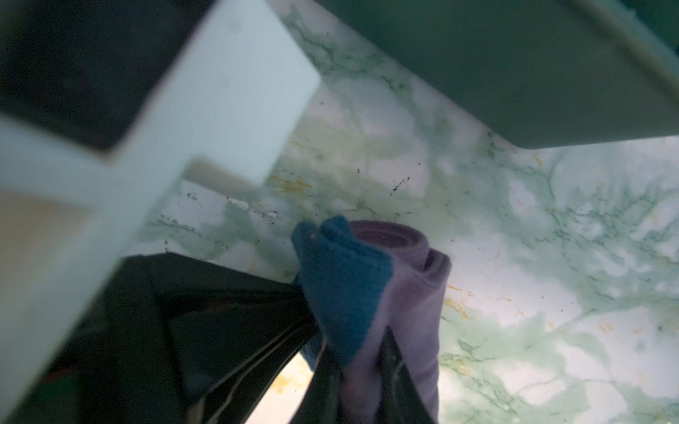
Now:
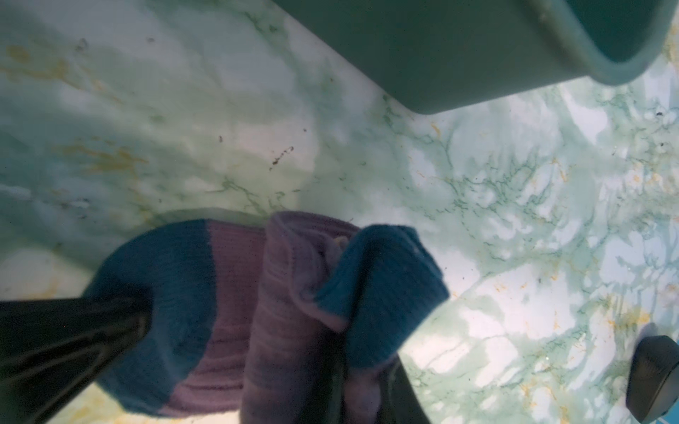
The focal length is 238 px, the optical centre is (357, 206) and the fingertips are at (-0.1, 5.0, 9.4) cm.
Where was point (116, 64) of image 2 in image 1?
[300, 120]
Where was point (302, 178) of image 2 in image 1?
[414, 203]
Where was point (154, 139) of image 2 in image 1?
[316, 171]
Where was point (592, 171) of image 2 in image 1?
out of view
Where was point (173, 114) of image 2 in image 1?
[330, 153]
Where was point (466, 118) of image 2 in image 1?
[571, 150]
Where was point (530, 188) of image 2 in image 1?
[649, 223]
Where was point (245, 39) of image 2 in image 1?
[381, 96]
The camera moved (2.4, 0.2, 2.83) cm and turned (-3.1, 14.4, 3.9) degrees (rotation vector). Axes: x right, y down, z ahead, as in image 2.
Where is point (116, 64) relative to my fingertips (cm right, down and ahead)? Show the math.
In image 1: (300, 120)
Lens distortion: small
Without the rotation = (300, 120) rotated by (3.1, -14.4, -3.9) degrees = (222, 102)
Disparity in x = 222 - 116 = 106 px
Pixels from centre = 222 - 357 = -135 px
Depth = (focal length × move right - pixels from centre × move ahead) / disparity = (238 × 2.4 - (-135) × 2.83) / 106 = (571.2 - (-382.05)) / 106 = 953.25 / 106 = 9.0 cm
Right of the camera ≈ -9.2 cm
Down from the camera ≈ -5.1 cm
From the fingertips = (right, down, depth) - fingertips = (-9.2, -5.1, 9.0) - (-0.1, 5.0, 9.4) = (-9.1, -10.1, -0.4) cm
Between the fingers? no
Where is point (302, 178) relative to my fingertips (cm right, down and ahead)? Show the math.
In image 1: (414, 203)
Lens distortion: small
Without the rotation = (414, 203) rotated by (3.1, -14.4, -3.9) degrees = (352, 189)
Disparity in x = 352 - 302 = 50 px
Pixels from centre = 352 - 357 = -5 px
Depth = (focal length × move right - pixels from centre × move ahead) / disparity = (238 × 2.4 - (-5) × 2.83) / 50 = (571.2 - (-14.15)) / 50 = 585.35 / 50 = 11.7 cm
Right of the camera = (x - centre x) × depth / focal length = (302 - 357) × 11.7 / 238 = -2.7 cm
Down from the camera = (y - centre y) × depth / focal length = (178 - 206) × 11.7 / 238 = -1.4 cm
From the fingertips = (right, down, depth) - fingertips = (-2.7, -1.4, 11.7) - (-0.1, 5.0, 9.4) = (-2.6, -6.4, 2.3) cm
Between the fingers? no
